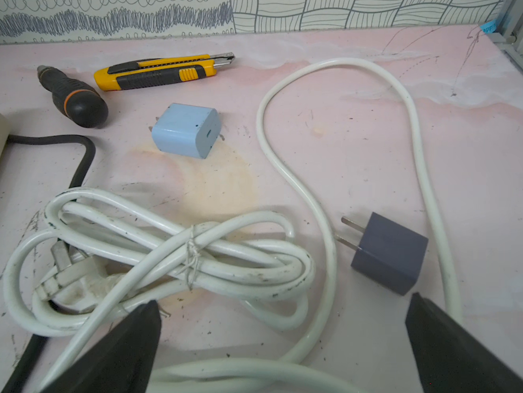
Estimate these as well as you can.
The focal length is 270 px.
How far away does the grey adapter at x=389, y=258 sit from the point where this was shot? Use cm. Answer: 14.7 cm
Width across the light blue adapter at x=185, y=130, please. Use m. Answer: 0.054 m
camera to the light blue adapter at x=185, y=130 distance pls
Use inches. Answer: 8.7 in
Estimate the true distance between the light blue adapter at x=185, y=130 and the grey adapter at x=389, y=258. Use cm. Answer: 17.4 cm
